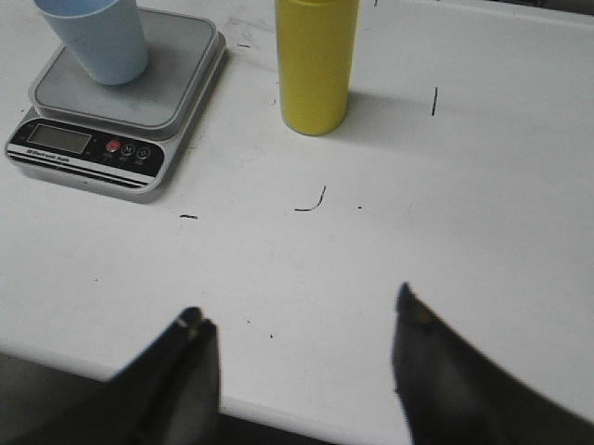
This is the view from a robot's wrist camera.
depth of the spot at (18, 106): 46.1 centimetres
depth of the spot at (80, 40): 36.2 centimetres
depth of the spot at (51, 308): 35.9 centimetres
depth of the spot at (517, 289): 36.4 centimetres
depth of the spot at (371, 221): 39.7 centimetres
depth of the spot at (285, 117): 44.1 centimetres
